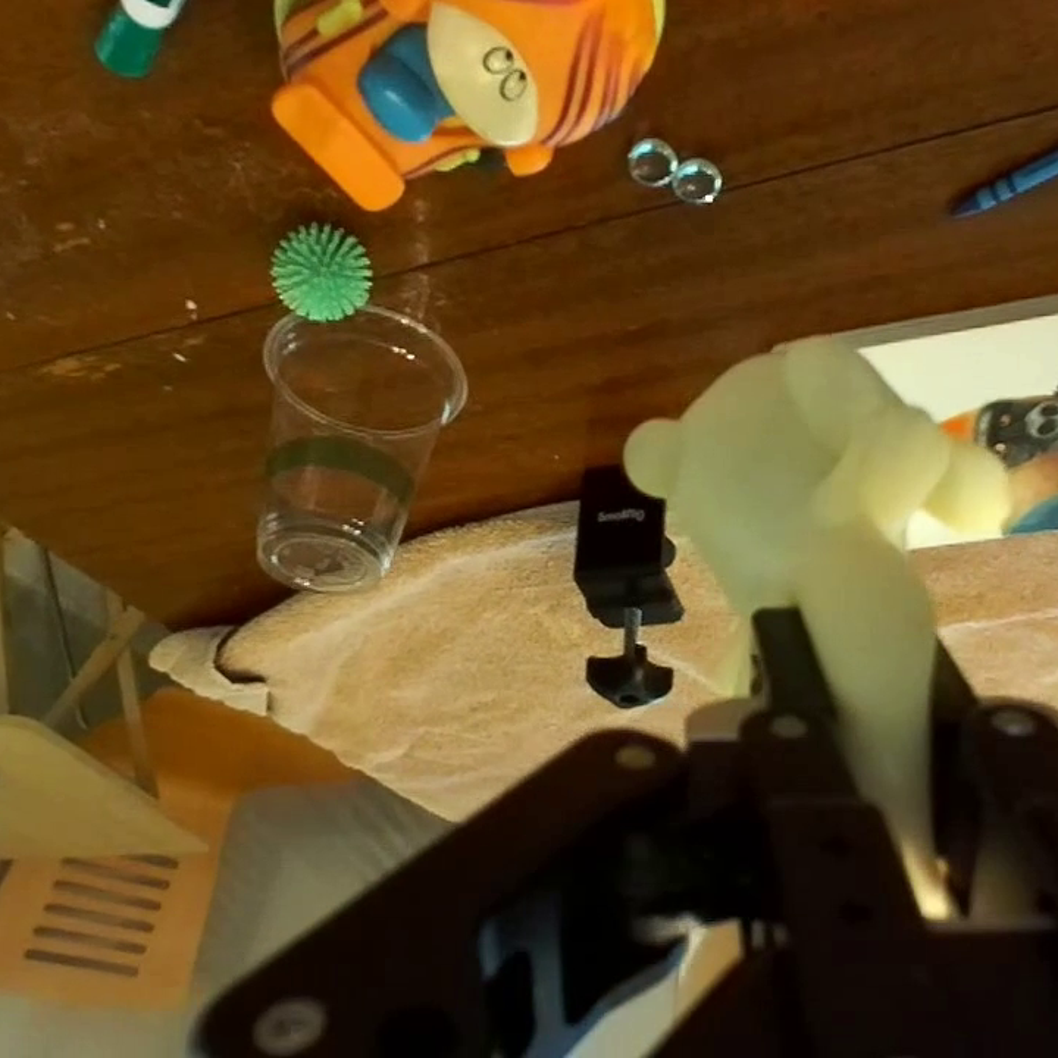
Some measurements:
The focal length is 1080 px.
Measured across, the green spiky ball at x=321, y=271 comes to 4.0 centimetres.
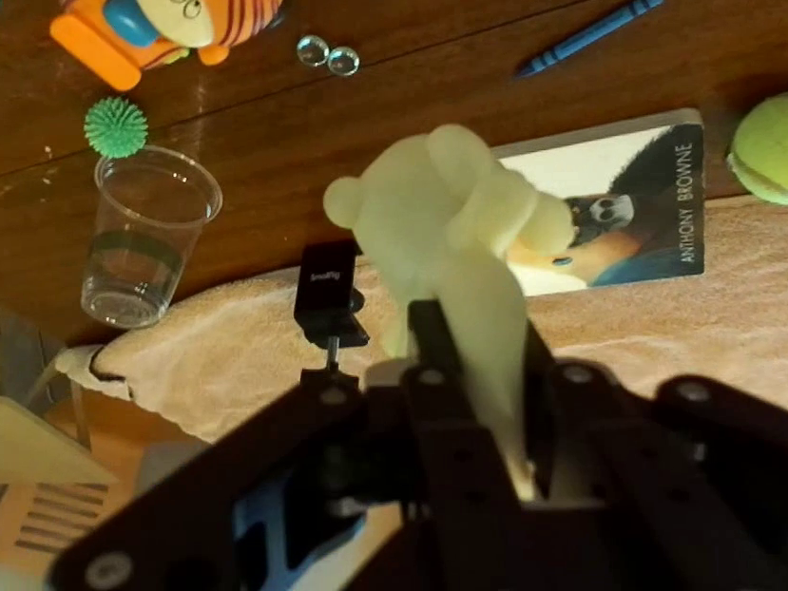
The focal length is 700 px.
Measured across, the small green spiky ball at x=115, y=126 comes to 3.9 centimetres.
